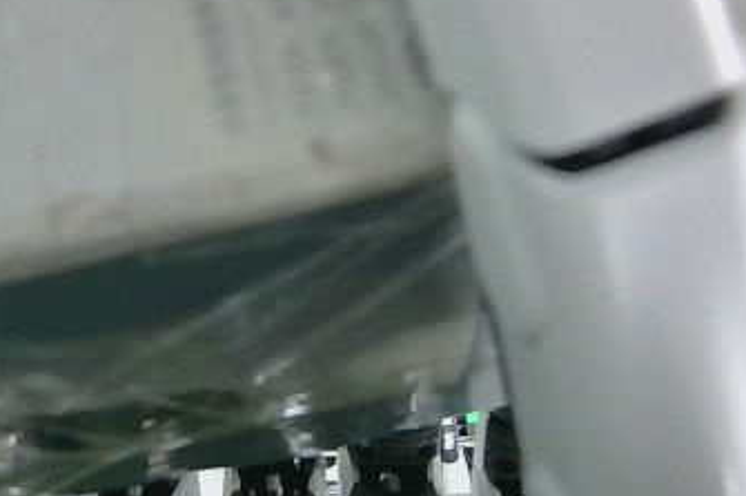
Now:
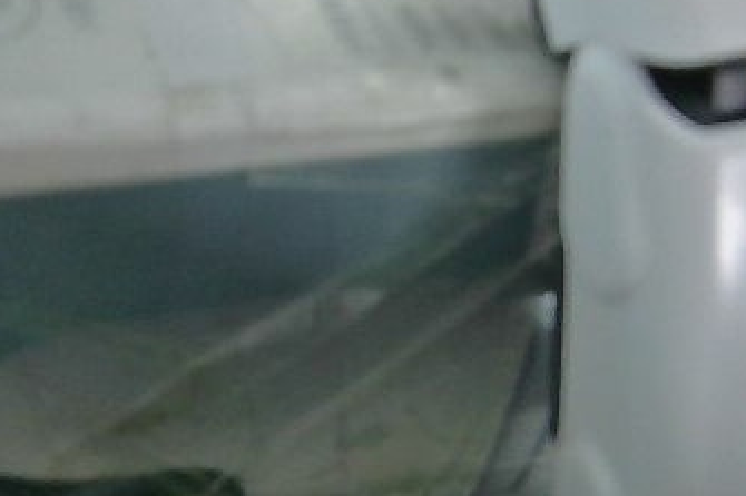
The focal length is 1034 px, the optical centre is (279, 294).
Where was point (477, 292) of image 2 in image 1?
moved
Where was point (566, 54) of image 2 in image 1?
moved
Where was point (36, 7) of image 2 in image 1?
moved
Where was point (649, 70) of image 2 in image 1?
moved
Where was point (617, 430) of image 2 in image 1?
moved
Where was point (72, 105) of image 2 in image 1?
moved
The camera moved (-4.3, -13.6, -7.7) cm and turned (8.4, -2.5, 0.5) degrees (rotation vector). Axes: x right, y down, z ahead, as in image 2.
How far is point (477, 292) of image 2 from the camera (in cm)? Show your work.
Match in image 1: it moved, so can't triangulate
Depth by eye ≈ 13.4 cm
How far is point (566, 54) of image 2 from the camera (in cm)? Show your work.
Match in image 1: it moved, so can't triangulate
Depth by eye ≈ 11.4 cm
